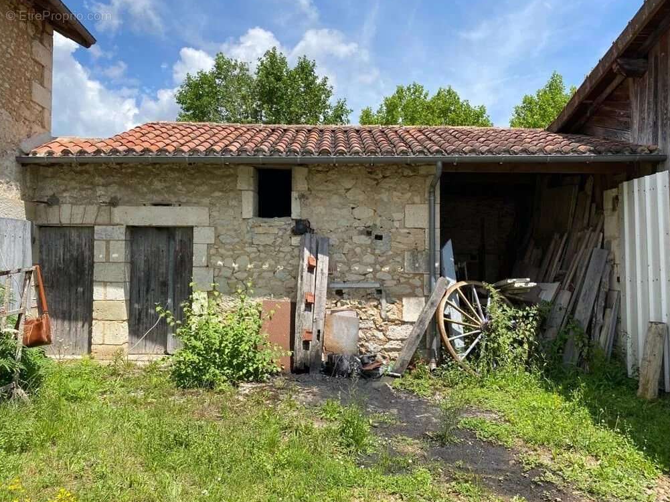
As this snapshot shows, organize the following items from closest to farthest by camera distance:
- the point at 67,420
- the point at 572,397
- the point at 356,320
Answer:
the point at 67,420 < the point at 572,397 < the point at 356,320

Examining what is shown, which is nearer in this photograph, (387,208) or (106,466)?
(106,466)

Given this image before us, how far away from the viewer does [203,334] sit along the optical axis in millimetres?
5645

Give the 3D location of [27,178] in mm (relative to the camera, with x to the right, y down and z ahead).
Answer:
(-4112, -969, 6318)

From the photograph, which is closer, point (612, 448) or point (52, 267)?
point (612, 448)

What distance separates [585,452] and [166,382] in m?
4.40

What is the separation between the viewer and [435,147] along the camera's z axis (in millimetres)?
6203

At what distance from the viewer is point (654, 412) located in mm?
4701

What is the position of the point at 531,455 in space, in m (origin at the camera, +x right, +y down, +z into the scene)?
(1.61, 1.68, 3.86)

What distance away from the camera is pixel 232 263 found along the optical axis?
6406 millimetres

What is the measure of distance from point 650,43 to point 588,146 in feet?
4.70

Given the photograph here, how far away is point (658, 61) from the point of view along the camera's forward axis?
5.80 meters

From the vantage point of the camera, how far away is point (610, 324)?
619 centimetres

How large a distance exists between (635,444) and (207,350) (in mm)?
4396

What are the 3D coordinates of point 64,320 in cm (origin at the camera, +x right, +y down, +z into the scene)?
(-377, 97, 658)

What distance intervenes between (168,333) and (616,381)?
19.0 ft

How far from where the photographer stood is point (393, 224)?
6.39 m

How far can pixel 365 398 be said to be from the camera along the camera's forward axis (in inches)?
203

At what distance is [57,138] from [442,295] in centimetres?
596

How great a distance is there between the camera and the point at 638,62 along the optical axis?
20.0ft

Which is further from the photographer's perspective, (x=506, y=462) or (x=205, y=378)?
(x=205, y=378)

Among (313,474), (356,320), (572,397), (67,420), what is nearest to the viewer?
(313,474)

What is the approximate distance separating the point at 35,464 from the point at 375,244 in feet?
14.2
